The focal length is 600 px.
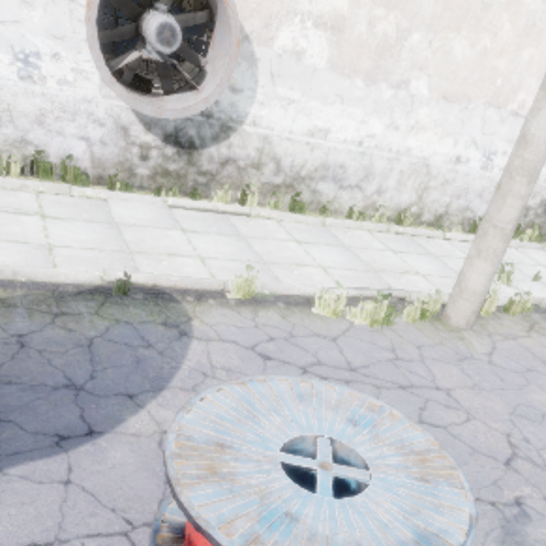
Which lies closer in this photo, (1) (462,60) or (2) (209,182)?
(2) (209,182)

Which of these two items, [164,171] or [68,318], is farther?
[164,171]

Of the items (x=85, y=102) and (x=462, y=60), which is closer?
(x=85, y=102)

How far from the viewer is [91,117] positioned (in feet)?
33.9

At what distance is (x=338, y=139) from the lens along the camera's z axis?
39.5 feet

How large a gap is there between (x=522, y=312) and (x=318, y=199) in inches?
180

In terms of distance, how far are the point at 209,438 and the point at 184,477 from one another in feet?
1.46

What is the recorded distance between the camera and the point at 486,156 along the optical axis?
13450 mm

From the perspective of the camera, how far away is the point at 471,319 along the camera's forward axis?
8.80m

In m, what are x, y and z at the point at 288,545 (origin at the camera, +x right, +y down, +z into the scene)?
(0.08, 1.49, 3.06)

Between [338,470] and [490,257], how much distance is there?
5.52 metres

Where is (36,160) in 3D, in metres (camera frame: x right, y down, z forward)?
(-3.69, -1.64, 10.28)

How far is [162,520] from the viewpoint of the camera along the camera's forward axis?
4097 mm

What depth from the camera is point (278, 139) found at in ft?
38.1

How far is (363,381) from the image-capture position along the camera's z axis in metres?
6.68

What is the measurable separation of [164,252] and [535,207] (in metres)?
9.80

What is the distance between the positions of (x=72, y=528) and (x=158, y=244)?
5.49m

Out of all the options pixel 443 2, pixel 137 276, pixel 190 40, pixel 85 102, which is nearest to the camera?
pixel 137 276

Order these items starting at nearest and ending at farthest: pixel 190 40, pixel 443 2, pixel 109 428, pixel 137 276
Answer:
1. pixel 109 428
2. pixel 137 276
3. pixel 443 2
4. pixel 190 40

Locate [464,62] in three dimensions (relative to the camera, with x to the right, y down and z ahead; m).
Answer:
(3.68, -3.85, 12.32)

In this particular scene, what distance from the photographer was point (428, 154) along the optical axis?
42.3 ft

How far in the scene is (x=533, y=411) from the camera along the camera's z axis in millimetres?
6928

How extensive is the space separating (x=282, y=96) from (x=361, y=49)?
63.8 inches
